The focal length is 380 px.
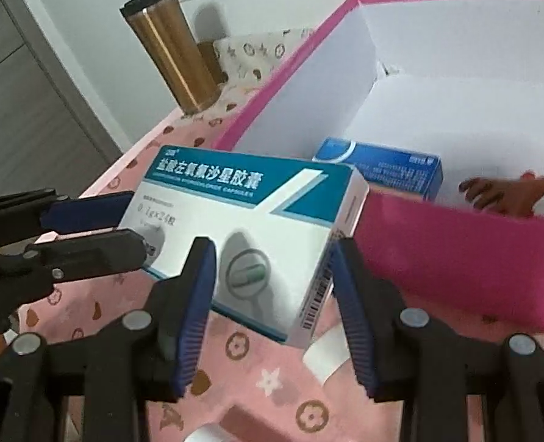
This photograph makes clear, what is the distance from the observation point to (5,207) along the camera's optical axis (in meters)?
0.173

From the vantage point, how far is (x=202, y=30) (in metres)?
0.602

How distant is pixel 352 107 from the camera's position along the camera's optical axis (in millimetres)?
361

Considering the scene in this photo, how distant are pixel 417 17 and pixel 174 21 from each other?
0.319 meters

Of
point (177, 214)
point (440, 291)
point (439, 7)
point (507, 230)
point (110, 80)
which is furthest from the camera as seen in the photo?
point (110, 80)

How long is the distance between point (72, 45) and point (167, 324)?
139.1 cm

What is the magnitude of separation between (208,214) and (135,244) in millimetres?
34

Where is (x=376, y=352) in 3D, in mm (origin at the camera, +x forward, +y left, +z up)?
(73, -21, -28)

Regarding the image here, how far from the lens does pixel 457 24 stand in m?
0.280

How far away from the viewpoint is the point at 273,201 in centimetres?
13.0

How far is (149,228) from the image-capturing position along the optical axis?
0.158 metres

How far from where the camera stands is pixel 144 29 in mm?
434

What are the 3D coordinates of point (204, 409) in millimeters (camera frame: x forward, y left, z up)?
(234, 45, -132)

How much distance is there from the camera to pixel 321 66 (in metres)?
0.311

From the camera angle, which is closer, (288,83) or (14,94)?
(288,83)

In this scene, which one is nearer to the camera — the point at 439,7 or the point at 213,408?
the point at 213,408

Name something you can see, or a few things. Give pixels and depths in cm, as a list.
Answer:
- gold tumbler (171, 55): 47.1 cm

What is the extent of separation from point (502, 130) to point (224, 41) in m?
0.436
